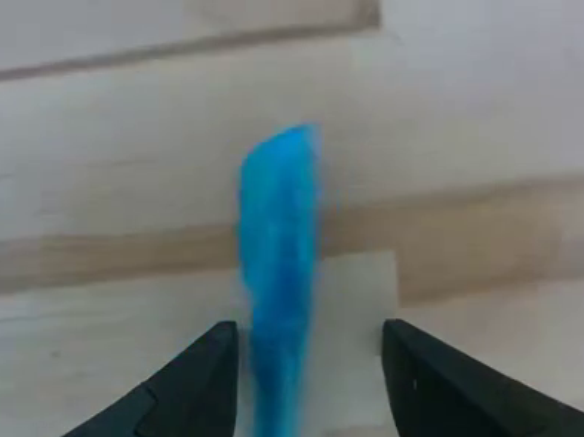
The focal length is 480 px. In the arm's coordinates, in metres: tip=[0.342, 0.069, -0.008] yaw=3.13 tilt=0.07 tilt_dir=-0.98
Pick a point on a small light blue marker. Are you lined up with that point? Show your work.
Small light blue marker: pixel (277, 302)
Where the gripper would land: (320, 342)
Offset right in the image ≈ -0.009 m
Offset up in the image ≈ 0.011 m
Image right, in the arm's axes = (cos(yaw), sin(yaw)) = (cos(3.13), sin(3.13)) = (-1.000, 0.012)
Image up, in the arm's axes = (-sin(yaw), cos(yaw)) = (-0.012, -1.000)
Move = offset right * image right + offset up * image up = -0.009 * (-1.000, 0.012) + 0.011 * (-0.012, -1.000) = (0.009, -0.011) m
New position = tip + move = (0.342, 0.069) + (0.009, -0.011) = (0.351, 0.058) m
Length of the move = sqrt(0.009^2 + (-0.011)^2) = 0.014 m
Lined up (within 0.02 m)? 0.014 < 0.02, so yes
